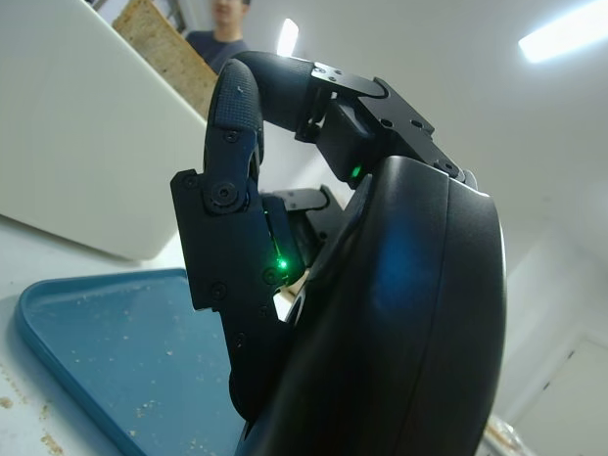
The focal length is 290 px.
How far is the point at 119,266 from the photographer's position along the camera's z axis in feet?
0.899

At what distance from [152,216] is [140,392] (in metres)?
0.160

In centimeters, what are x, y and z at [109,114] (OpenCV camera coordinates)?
(-14.0, -8.2, 20.5)

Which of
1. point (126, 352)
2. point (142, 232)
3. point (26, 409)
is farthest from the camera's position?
point (142, 232)

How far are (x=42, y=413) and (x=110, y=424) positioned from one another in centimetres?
2.9

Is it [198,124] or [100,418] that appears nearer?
[100,418]

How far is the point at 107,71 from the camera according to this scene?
0.190 m

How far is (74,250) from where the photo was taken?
239 mm

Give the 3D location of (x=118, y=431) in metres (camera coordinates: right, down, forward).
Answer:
(-0.087, 0.095, 0.135)

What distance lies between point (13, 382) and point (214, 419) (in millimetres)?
117

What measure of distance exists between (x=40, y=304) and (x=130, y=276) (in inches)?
3.37

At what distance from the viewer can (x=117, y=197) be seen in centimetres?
24.3

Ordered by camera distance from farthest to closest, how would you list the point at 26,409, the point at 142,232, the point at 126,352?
the point at 142,232, the point at 126,352, the point at 26,409

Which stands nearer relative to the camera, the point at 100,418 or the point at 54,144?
the point at 100,418

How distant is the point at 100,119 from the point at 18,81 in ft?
0.157

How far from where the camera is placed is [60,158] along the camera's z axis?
198 mm

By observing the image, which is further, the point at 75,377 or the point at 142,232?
the point at 142,232

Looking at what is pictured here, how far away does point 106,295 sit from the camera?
0.716 feet

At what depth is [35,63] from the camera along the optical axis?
163 mm

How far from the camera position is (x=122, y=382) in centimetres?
16.8

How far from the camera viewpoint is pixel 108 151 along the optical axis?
218 millimetres

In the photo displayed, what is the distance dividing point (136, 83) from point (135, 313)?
172 mm

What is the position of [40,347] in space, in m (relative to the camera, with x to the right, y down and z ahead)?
(-0.131, 0.060, 0.140)
